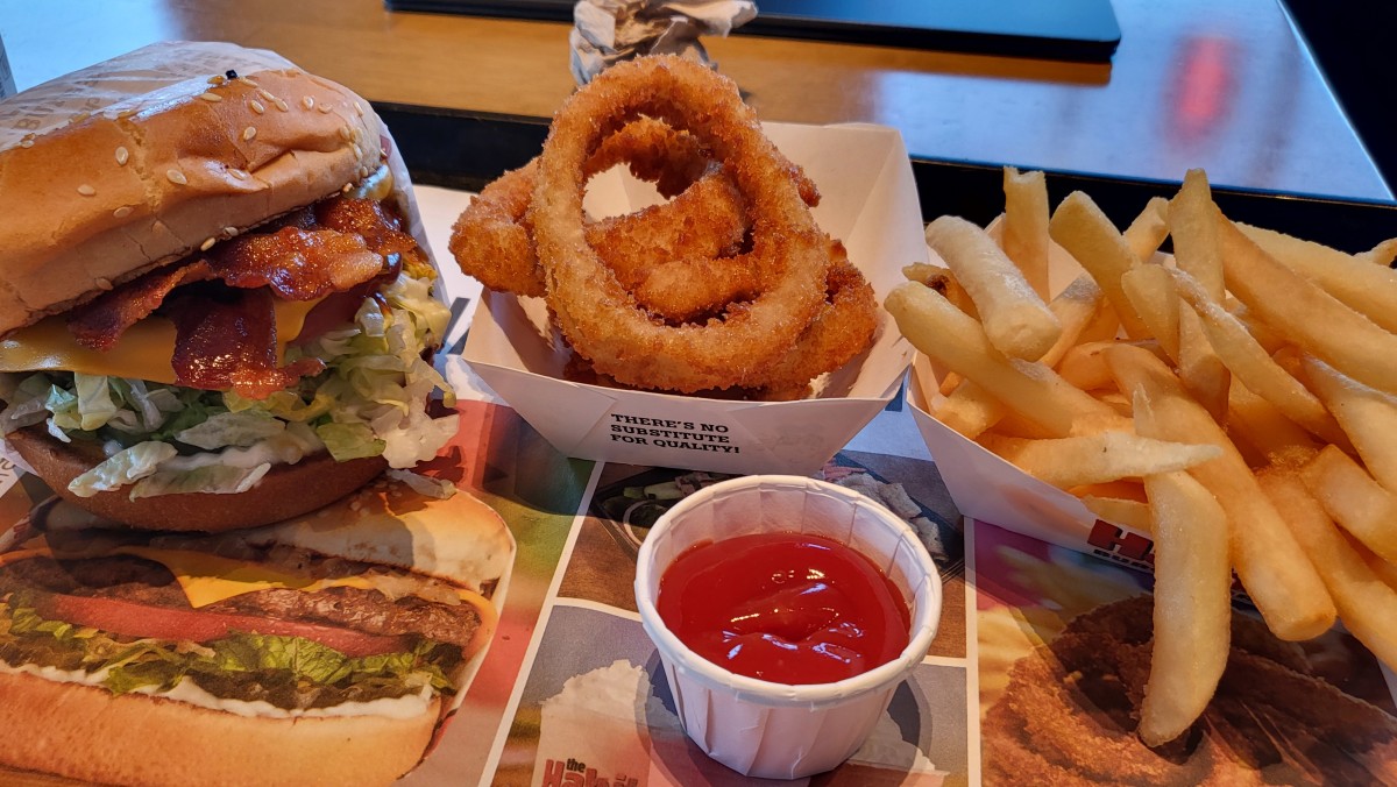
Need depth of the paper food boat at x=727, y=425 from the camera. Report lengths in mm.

280mm

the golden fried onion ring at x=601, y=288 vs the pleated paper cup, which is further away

the golden fried onion ring

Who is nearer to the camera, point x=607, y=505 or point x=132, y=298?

point x=132, y=298

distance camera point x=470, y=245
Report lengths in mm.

289mm

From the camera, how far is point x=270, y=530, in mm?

295mm

